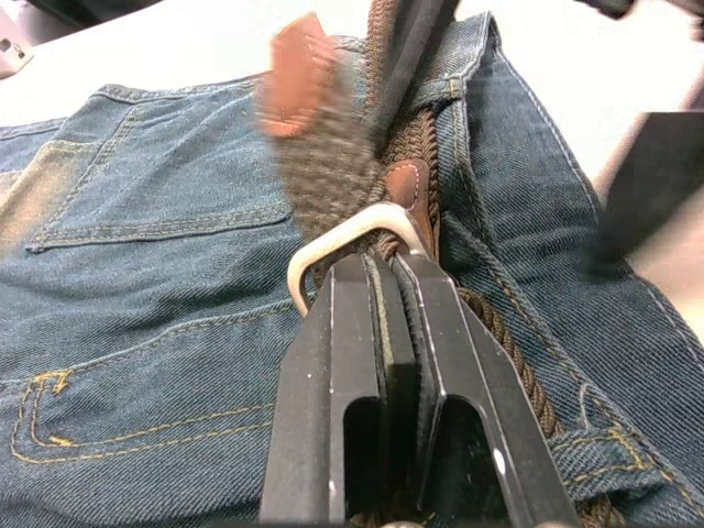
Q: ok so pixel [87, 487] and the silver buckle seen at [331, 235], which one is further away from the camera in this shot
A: The more distant is pixel [87, 487].
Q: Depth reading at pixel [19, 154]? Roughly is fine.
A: Estimated at 36 cm.
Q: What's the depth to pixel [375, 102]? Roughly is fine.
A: Close to 12 cm.
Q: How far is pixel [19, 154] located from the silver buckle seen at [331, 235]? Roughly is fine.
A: I get 38 cm.
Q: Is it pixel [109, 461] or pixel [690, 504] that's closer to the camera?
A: I'd say pixel [690, 504].
